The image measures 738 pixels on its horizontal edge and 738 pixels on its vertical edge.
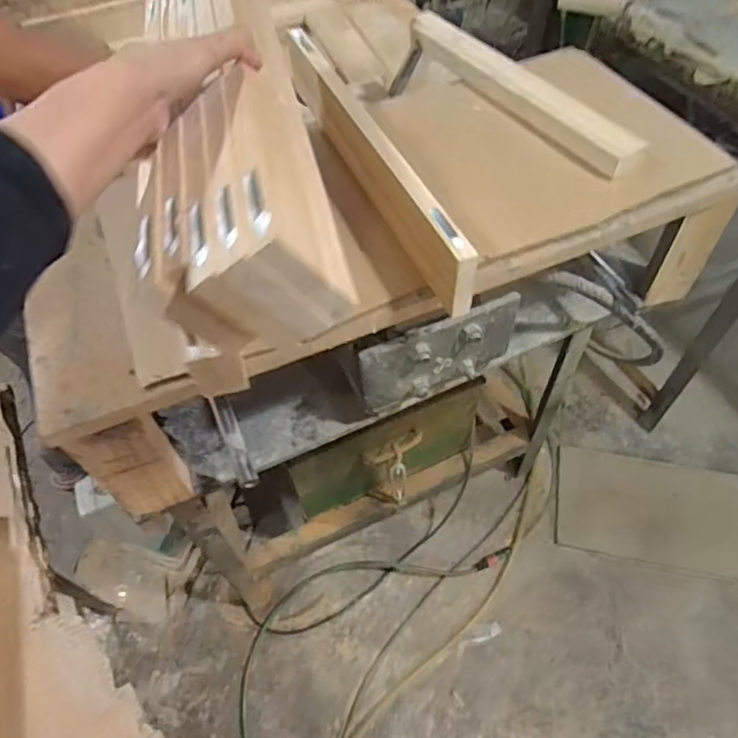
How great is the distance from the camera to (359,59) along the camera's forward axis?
43.62 inches

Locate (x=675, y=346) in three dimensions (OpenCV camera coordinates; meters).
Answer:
(0.974, -0.071, 1.793)

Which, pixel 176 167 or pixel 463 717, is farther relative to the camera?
pixel 463 717

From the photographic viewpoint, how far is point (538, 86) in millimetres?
739

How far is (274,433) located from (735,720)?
50.56 inches

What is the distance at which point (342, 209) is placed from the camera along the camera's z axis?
661 millimetres

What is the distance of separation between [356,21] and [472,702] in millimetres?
1539

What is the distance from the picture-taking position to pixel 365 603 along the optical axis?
139.8 cm

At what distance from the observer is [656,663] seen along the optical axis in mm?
1319

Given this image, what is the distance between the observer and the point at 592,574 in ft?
4.599

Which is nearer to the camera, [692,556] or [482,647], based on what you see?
[482,647]

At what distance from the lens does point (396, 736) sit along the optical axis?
48.58 inches

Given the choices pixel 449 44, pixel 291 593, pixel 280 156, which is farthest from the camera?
pixel 291 593

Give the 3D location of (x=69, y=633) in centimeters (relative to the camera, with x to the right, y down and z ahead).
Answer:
(-36.5, 32.1, 68.6)

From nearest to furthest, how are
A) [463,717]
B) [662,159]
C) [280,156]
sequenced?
1. [280,156]
2. [662,159]
3. [463,717]

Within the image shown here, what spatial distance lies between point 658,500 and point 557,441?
0.296 m

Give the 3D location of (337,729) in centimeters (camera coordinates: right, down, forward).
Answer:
(-6.9, 79.2, 124.0)

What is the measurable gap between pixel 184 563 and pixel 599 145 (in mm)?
1318

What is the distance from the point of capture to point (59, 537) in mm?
1443

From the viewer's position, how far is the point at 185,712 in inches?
50.29

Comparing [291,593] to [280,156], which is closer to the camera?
[280,156]

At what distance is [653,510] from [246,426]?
120.6 cm

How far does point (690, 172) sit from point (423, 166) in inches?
12.54
